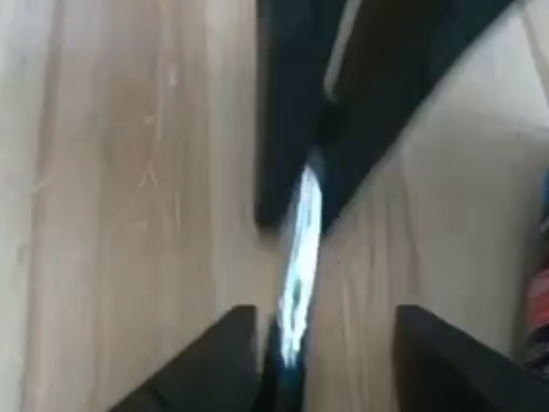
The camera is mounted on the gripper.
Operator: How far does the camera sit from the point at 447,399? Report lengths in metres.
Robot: 0.083
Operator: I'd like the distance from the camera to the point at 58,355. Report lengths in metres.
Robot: 0.106
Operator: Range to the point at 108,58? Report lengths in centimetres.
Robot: 13.5
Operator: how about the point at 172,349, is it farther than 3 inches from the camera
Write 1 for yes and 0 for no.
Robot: 1
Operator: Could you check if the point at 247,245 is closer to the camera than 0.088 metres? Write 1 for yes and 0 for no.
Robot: 0
